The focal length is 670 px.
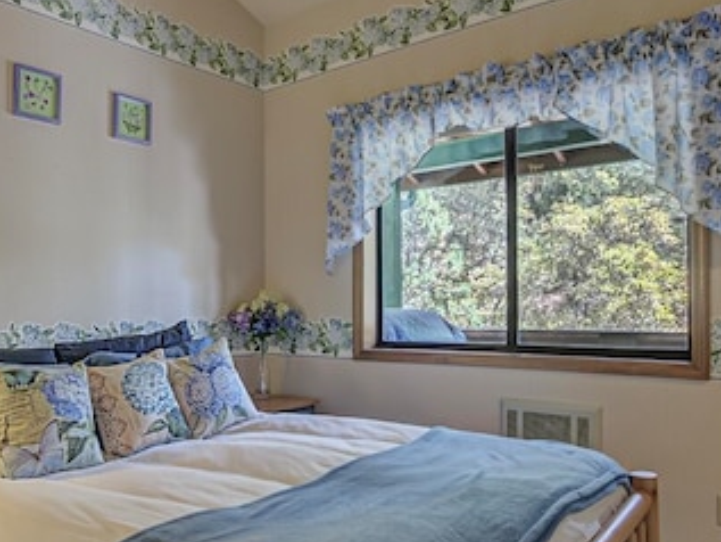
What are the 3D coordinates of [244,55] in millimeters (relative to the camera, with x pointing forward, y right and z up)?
(4200, -743, 1342)

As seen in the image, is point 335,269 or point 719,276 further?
point 335,269

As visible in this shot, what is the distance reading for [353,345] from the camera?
3942 mm

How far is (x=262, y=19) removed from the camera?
430 centimetres

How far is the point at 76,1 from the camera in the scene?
10.3 ft

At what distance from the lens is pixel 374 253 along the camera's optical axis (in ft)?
13.2

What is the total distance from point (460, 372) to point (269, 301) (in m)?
1.16

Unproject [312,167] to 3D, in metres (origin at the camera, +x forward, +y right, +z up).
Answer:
(4.13, -0.31, 0.62)

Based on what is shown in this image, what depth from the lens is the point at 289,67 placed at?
13.9 feet

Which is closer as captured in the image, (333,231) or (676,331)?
(676,331)

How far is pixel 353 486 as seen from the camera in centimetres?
185

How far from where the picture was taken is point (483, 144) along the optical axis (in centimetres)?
378

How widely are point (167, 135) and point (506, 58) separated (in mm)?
1781

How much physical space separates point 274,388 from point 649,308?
2.10 metres

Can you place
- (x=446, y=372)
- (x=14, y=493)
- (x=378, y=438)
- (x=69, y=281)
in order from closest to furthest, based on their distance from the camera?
(x=14, y=493), (x=378, y=438), (x=69, y=281), (x=446, y=372)

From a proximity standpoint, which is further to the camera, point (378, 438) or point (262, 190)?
point (262, 190)

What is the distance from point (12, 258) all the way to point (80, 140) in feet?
2.30

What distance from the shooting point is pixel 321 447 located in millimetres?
2274

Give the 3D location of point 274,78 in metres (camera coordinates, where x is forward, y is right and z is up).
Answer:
(4.31, -0.57, 1.22)

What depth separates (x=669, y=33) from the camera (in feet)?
10.2

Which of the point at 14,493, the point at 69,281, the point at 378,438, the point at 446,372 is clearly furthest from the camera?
the point at 446,372

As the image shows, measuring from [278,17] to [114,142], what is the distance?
4.99ft

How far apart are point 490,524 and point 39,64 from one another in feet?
8.87
